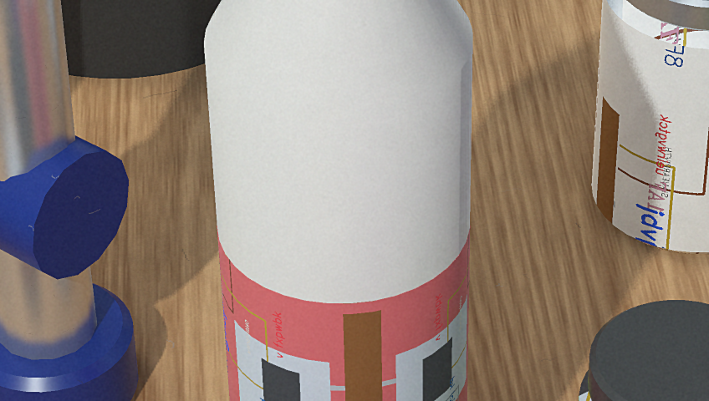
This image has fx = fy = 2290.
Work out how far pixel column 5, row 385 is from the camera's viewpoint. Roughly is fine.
0.92 m
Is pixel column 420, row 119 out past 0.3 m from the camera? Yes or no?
yes
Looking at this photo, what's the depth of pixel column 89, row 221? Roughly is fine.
0.89 m
